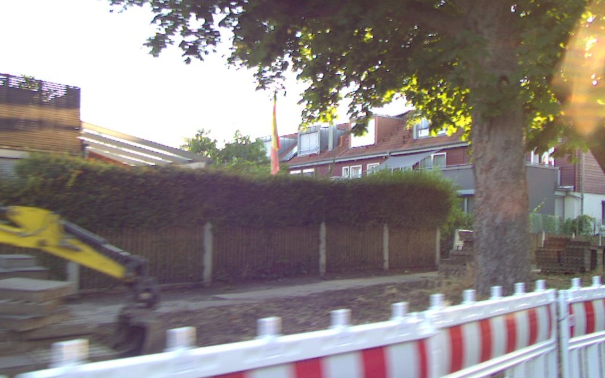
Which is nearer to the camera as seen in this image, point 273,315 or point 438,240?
point 273,315

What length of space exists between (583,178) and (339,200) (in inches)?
785

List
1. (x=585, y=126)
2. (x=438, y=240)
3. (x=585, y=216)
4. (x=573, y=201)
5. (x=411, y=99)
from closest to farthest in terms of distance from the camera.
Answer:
(x=585, y=126) < (x=438, y=240) < (x=411, y=99) < (x=585, y=216) < (x=573, y=201)

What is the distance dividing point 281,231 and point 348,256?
2306 millimetres

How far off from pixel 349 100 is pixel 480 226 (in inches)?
246

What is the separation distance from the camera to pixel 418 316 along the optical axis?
785 cm

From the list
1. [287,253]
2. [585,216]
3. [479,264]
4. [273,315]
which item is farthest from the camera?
[585,216]

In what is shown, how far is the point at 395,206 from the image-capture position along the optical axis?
50.4 feet

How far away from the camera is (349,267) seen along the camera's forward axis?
14219mm

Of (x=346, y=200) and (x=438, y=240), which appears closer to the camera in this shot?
(x=346, y=200)

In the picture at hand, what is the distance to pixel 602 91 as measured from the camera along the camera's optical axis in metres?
14.7

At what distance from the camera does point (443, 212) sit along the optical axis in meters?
16.9

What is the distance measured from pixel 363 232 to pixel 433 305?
20.7 feet

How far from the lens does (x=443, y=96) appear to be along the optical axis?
15.0 metres

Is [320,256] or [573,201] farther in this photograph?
[573,201]

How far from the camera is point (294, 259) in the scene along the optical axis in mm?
12937

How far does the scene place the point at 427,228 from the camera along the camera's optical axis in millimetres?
16595

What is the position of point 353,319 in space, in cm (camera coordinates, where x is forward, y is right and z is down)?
(749, 62, 154)

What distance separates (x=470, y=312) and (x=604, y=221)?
21045 millimetres

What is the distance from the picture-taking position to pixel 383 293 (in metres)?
9.37

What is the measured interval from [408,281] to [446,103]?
6.26 metres

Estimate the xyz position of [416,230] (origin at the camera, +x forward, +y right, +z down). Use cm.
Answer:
(1619, 293, 105)

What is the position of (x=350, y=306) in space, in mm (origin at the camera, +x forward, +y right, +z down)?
(8366, 649, 1550)
